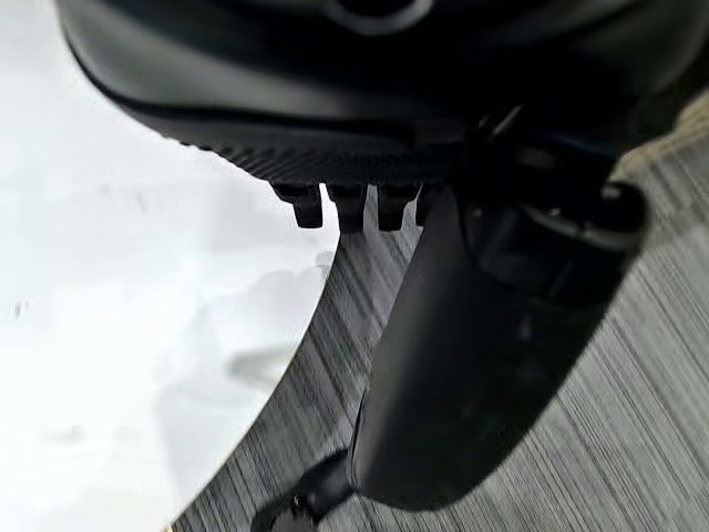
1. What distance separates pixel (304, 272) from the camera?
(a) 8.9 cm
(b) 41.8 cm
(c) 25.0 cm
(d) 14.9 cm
c
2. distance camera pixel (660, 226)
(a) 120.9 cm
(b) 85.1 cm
b
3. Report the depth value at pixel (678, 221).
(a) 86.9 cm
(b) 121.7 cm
a
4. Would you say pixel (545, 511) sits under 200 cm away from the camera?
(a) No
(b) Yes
b
